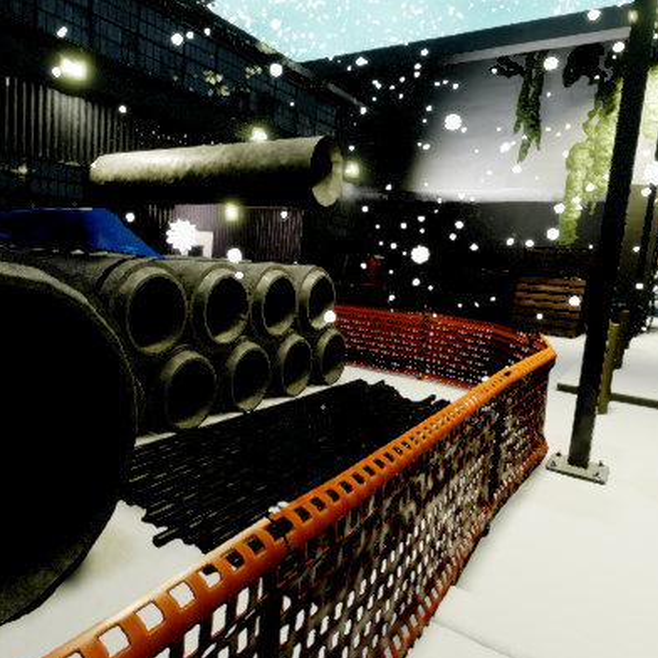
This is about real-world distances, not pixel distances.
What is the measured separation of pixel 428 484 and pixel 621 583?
1970 mm

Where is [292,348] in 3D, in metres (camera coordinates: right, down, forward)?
(-0.59, 0.28, 8.04)

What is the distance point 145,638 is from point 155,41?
1336cm

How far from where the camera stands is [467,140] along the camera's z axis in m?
22.4

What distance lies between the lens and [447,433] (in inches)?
111

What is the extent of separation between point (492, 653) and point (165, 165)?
901 cm

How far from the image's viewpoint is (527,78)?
832 inches

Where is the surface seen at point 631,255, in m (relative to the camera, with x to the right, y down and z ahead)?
(10.00, -2.51, 19.77)

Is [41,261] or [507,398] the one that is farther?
[507,398]

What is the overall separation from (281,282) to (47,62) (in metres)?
6.70

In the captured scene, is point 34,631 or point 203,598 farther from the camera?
point 34,631

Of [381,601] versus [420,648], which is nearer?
[381,601]

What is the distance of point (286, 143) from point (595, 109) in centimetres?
1610

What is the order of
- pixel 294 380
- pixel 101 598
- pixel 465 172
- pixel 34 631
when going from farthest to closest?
pixel 465 172, pixel 294 380, pixel 101 598, pixel 34 631

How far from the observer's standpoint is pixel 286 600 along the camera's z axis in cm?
315

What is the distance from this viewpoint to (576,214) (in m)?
20.8

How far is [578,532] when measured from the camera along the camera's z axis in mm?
4527

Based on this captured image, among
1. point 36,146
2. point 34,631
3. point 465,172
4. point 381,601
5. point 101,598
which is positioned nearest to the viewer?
point 381,601

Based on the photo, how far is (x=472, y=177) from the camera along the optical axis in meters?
22.4

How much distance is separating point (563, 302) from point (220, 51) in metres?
13.0

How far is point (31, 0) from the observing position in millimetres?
9070

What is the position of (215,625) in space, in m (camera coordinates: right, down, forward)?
(-0.63, 1.59, 2.86)

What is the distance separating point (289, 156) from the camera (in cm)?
827
